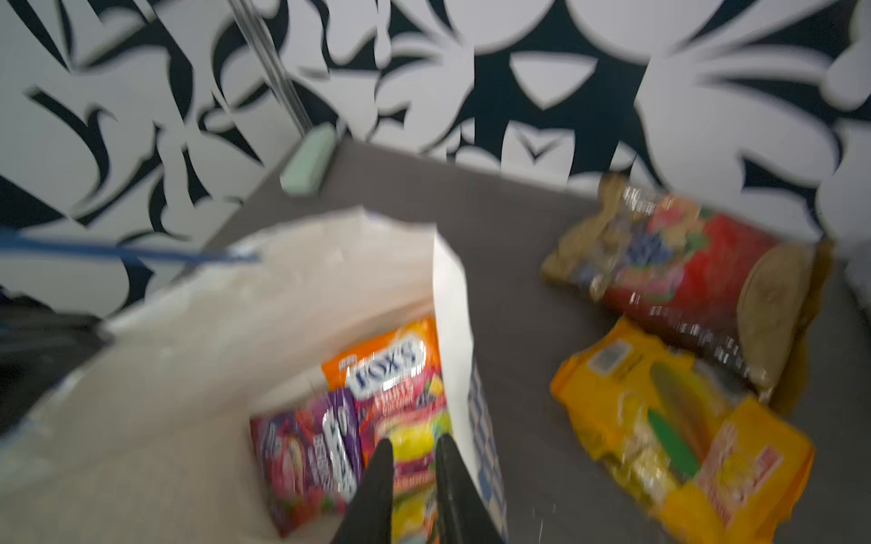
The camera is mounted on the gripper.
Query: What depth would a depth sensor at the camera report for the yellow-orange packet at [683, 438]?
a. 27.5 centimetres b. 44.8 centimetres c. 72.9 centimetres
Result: a. 27.5 centimetres
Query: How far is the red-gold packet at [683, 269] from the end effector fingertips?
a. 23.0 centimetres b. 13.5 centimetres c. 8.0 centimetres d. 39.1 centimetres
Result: d. 39.1 centimetres
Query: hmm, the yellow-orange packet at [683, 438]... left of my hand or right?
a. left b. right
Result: b. right
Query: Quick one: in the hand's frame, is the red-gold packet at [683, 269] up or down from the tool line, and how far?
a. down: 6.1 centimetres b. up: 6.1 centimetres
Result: a. down: 6.1 centimetres
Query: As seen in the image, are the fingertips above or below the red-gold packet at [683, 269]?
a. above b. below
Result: b. below
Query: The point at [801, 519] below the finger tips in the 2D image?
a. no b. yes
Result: b. yes
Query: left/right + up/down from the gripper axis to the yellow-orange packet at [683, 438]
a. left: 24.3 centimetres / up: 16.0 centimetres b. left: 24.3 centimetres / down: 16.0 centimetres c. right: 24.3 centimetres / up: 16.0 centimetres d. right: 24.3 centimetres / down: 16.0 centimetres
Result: d. right: 24.3 centimetres / down: 16.0 centimetres
